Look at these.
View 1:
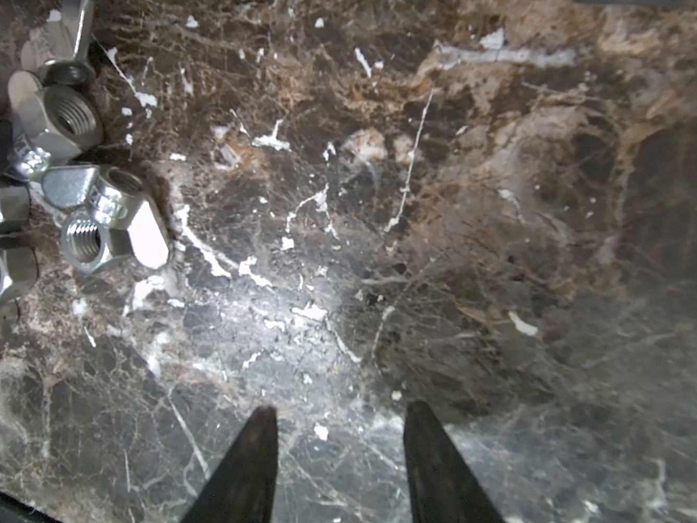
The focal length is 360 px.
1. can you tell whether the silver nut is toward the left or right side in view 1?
left
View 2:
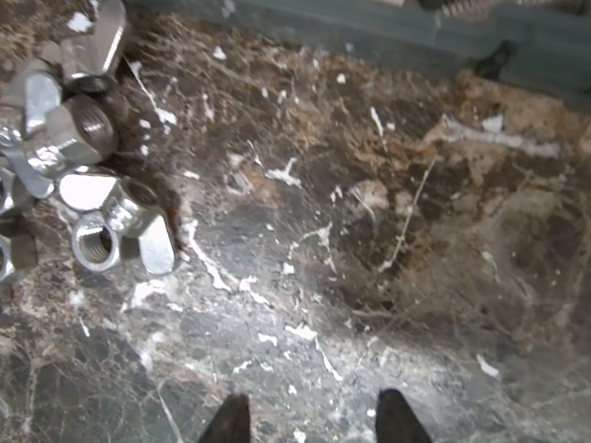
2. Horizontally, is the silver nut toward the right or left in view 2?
left
